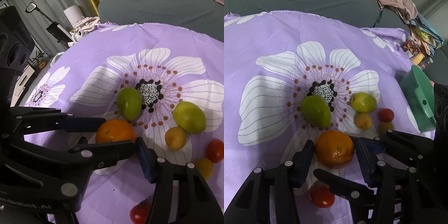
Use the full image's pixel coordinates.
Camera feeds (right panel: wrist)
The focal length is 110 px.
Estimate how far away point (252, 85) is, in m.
0.099
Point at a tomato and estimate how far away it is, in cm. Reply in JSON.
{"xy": [322, 197], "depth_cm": 9.3}
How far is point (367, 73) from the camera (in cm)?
18.9
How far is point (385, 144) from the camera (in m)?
0.120
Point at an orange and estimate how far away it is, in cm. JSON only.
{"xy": [334, 149], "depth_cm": 10.1}
